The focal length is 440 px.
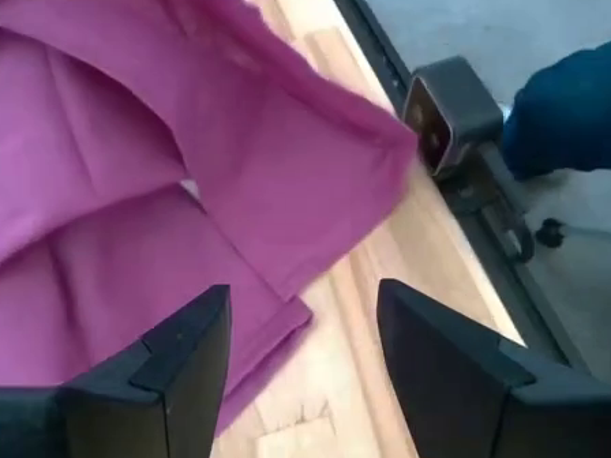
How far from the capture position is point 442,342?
0.256 ft

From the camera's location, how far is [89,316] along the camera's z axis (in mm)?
240

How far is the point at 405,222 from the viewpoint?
0.25 meters

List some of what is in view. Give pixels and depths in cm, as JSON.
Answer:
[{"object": "towel", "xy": [128, 184], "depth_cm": 25.1}]

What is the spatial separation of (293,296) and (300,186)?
0.07 m

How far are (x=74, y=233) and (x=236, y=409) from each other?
143 mm

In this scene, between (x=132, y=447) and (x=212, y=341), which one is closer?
(x=132, y=447)

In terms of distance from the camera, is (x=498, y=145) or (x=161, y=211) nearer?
(x=498, y=145)

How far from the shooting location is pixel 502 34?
1.15 metres

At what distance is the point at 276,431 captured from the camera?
0.697ft

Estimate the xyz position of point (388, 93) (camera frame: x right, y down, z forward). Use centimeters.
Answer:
(5.1, -8.6, 28.6)

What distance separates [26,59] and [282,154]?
0.17 meters

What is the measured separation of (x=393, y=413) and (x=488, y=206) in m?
0.12

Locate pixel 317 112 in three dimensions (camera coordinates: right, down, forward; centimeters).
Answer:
(0.6, -7.2, 27.4)

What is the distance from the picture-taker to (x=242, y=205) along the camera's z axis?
10.31 inches

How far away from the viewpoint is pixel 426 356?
8.4cm

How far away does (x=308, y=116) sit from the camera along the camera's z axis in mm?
274

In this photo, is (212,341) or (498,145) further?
(498,145)
